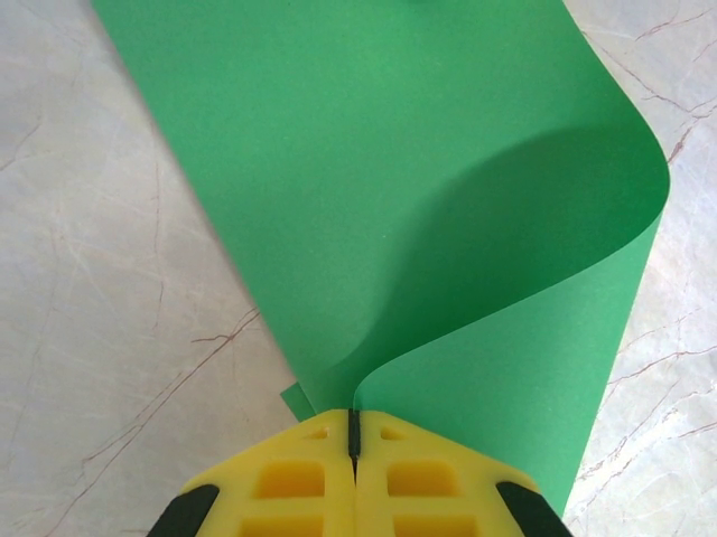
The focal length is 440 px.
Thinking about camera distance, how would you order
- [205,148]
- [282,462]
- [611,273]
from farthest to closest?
[611,273], [205,148], [282,462]

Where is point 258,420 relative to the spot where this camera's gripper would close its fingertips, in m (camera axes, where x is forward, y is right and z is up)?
(0.003, -0.021, 0.002)

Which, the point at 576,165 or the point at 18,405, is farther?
the point at 576,165

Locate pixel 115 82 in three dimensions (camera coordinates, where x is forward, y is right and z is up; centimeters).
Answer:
(8.6, -4.7, 3.7)

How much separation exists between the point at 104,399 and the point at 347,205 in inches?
2.53

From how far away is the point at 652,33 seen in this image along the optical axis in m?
0.114

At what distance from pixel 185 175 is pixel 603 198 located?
100mm

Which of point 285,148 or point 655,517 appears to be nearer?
point 285,148

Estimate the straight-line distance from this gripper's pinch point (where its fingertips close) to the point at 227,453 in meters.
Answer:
0.028

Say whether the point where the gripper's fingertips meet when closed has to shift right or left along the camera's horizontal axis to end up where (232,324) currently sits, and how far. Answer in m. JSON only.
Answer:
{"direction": "left", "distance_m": 0.026}

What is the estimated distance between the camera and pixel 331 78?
0.093 meters

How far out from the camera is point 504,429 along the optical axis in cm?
10.8

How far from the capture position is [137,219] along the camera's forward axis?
8.8 cm

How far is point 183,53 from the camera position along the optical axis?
0.284ft

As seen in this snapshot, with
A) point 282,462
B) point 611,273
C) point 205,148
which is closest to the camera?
point 282,462

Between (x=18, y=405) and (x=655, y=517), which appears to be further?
(x=655, y=517)

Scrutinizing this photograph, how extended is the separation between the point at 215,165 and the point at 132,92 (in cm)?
2.1

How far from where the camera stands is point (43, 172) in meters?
0.084

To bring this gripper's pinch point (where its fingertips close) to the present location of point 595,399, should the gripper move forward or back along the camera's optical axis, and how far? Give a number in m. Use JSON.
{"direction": "forward", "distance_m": 0.022}

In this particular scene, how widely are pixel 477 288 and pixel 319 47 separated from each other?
0.064m

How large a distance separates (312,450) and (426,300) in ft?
0.145

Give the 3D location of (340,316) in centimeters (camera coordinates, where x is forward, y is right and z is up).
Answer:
(9.7, -0.3, -1.0)

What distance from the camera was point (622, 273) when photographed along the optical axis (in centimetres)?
11.5

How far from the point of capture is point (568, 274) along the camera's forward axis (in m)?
0.111

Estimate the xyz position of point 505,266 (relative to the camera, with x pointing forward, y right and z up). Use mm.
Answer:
(106, 37, 1)

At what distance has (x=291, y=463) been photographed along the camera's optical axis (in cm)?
6.8
